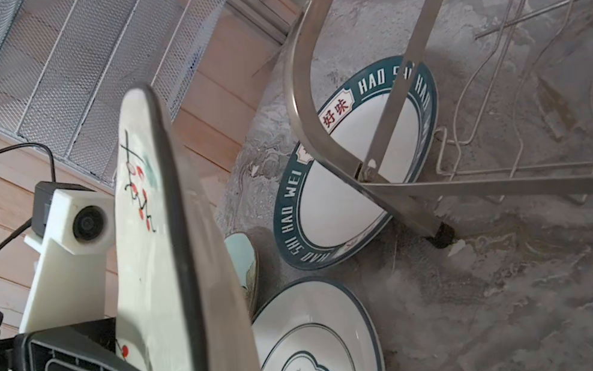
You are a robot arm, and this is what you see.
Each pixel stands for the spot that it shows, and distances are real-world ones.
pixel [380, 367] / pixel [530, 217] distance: 12.1 centimeters
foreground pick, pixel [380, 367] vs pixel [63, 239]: pixel [63, 239]
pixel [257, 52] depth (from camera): 79.9 centimeters
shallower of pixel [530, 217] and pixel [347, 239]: pixel [530, 217]
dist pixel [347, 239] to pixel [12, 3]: 54.7 centimeters
